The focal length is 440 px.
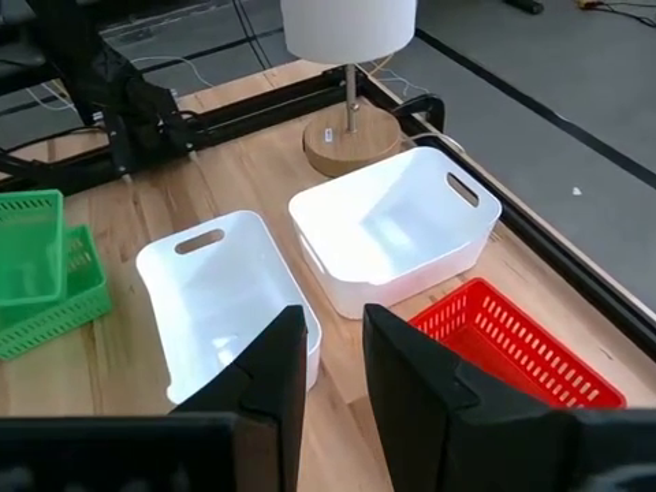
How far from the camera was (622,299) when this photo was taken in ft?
1.528

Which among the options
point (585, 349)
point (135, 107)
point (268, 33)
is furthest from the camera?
point (268, 33)

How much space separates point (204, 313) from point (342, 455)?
8.30 inches

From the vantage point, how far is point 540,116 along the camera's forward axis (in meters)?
2.198

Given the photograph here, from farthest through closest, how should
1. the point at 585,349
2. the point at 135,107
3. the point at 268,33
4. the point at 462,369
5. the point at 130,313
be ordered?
1. the point at 268,33
2. the point at 135,107
3. the point at 130,313
4. the point at 585,349
5. the point at 462,369

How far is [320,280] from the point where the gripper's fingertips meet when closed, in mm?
388

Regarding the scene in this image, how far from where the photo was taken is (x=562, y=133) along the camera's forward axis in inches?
82.99

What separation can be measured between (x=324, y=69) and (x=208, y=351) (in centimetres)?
58.5

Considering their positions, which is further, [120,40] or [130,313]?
[120,40]

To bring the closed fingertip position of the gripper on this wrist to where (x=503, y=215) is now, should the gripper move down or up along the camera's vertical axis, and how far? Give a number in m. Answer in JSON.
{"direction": "up", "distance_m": 0.056}

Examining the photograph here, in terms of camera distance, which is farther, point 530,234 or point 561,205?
point 561,205

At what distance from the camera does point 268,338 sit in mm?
84

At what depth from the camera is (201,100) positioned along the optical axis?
794 mm

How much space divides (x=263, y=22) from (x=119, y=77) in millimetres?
2810

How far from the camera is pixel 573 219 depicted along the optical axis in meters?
1.758

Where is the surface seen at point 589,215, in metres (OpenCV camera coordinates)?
(1.001, -0.118, 1.770)

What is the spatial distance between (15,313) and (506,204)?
22.86 inches

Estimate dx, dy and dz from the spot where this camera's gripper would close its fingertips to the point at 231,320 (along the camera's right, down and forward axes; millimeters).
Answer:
(-109, 63, 372)

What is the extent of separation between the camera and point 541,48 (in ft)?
8.642

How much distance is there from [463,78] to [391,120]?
2.064 metres

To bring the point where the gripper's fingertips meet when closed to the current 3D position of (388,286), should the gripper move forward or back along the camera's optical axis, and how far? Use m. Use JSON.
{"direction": "forward", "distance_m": 0.337}

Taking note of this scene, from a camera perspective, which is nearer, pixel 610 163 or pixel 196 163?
pixel 196 163

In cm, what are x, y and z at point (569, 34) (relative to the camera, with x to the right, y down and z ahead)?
(142.4, -125.4, 271.9)

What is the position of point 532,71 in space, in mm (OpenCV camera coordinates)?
(1101, -945, 2474)

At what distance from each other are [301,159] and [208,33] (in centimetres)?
281.0

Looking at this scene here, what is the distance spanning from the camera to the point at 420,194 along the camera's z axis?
1.835 ft

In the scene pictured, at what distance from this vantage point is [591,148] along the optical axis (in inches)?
79.67
